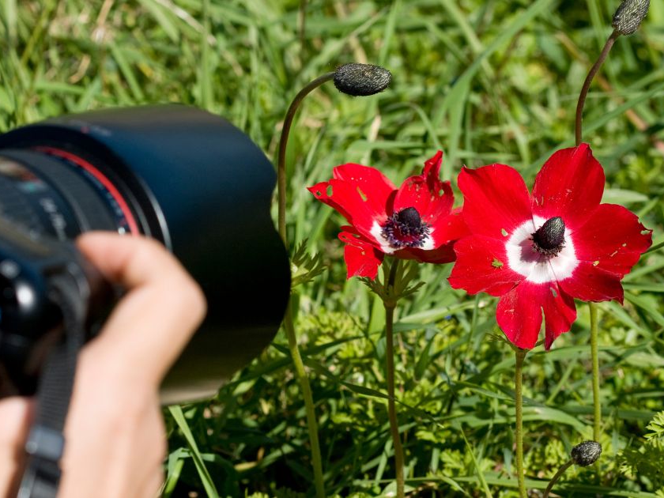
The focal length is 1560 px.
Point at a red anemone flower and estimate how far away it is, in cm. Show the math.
Location: (544, 243)
Opposite edges: (454, 288), (614, 204)
Size in pixels = √((614 − 454)² + (288 − 204)²) = 181 px
Physical size ≈ 5.2 cm
Depth = focal length × physical size ÷ size in pixels = 1560 × 5.2 ÷ 181 = 44.8 cm
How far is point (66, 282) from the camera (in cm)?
36.4
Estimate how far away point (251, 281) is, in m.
0.44
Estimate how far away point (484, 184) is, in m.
0.45
